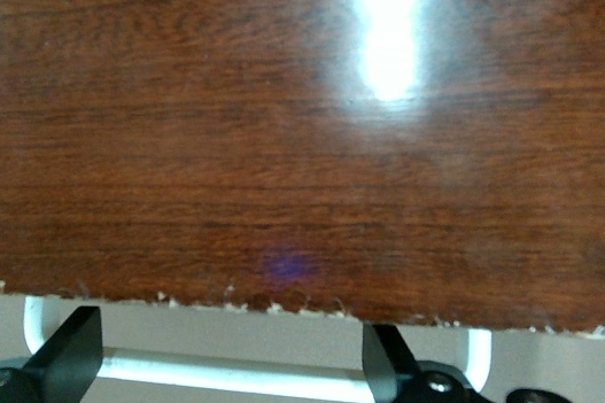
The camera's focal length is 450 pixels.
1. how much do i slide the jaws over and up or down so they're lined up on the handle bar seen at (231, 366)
Left: 0.1 centimetres, then down: 2.3 centimetres.
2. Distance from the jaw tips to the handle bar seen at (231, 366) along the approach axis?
Around 1.6 centimetres.
